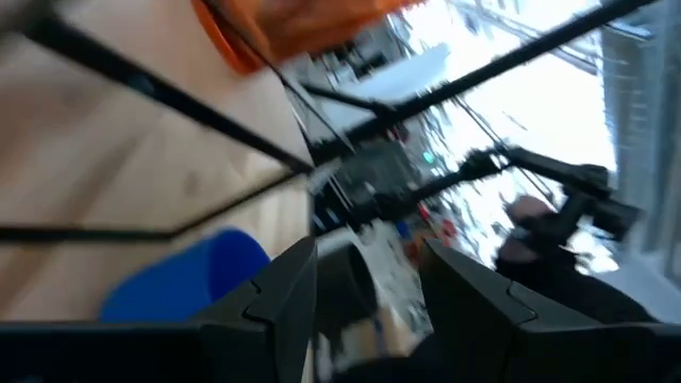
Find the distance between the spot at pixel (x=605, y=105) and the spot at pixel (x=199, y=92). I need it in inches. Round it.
134 inches.
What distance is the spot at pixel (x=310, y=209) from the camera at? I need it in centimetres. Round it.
72 centimetres.
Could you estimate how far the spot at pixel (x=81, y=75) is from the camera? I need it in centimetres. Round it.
29 centimetres.
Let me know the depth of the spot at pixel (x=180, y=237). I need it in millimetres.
321 millimetres.
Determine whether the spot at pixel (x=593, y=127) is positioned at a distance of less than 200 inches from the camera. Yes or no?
Yes.
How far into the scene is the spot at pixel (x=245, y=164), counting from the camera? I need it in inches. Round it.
21 inches.
